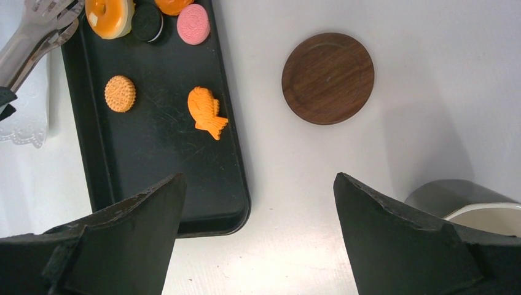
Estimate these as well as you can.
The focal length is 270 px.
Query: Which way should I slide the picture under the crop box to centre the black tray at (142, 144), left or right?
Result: Right
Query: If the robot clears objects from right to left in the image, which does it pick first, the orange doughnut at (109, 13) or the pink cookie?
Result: The pink cookie
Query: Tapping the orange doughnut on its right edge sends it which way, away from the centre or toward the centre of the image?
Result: Away from the centre
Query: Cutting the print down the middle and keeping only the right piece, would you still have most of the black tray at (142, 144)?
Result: No
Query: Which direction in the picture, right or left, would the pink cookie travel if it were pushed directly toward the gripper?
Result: Right
